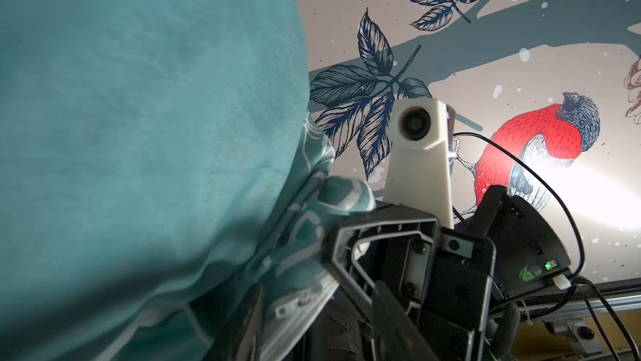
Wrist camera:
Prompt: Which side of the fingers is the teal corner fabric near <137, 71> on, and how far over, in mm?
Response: Approximately 37 mm to the left.

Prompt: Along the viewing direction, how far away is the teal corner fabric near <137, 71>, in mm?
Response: That's 51 mm.

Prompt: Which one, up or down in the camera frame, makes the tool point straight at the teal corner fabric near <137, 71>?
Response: Head up to aim at the teal corner fabric near <137, 71>.

